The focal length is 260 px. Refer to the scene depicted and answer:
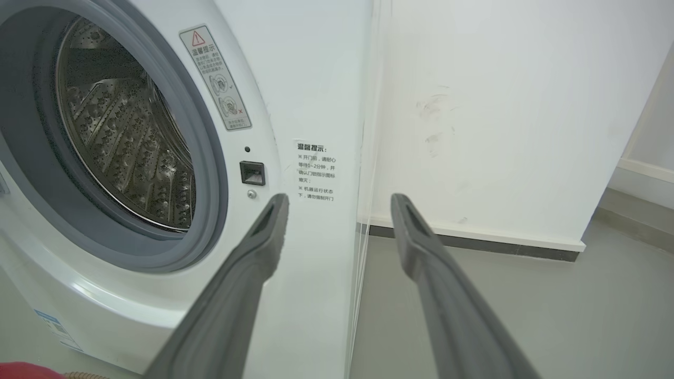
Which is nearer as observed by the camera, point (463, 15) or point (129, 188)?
point (129, 188)

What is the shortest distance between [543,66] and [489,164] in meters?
0.280

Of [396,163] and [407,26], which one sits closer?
[407,26]

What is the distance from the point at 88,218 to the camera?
1.223ft

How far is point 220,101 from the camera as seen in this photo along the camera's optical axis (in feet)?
0.711

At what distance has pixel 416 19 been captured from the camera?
0.652 meters

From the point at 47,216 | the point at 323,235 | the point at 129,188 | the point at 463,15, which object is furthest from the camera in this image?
the point at 463,15

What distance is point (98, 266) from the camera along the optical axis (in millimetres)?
373

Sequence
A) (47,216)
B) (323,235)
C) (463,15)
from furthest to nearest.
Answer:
(463,15)
(47,216)
(323,235)

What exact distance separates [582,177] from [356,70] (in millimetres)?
890

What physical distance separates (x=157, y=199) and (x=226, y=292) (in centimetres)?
66.3

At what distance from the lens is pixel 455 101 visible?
0.715m

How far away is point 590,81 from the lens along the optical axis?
24.46 inches

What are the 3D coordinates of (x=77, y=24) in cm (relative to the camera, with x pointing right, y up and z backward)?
(-32.8, 20.8, -30.7)

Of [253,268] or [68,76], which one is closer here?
[253,268]

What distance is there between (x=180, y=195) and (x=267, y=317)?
47.6cm

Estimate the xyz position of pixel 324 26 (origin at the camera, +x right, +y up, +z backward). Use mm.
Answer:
(-7, 101, -160)

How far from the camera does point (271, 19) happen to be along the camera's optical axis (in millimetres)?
164

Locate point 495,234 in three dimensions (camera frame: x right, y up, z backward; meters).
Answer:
(0.524, -0.154, -0.837)

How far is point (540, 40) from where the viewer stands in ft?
2.006

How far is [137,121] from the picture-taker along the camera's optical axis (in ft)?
2.018

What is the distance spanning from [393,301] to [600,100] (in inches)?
29.71
